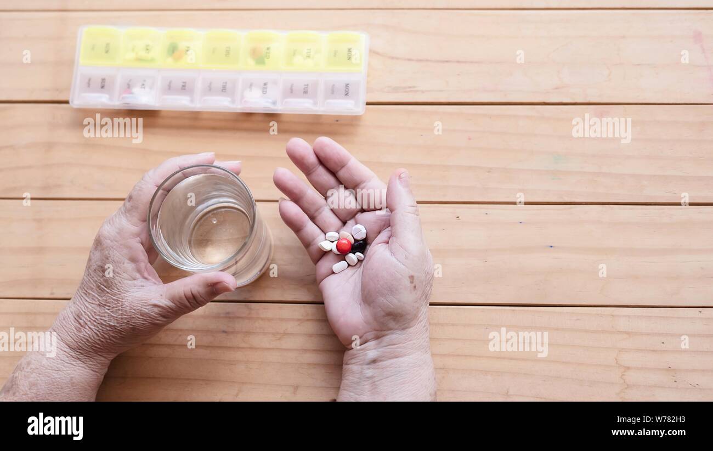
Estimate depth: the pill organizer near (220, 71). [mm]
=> 576
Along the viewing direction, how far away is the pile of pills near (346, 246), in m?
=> 0.525
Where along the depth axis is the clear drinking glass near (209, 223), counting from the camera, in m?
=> 0.531
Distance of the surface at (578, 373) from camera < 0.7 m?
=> Yes.
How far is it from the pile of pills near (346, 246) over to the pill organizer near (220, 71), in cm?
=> 17.5
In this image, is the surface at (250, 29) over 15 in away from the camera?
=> Yes.
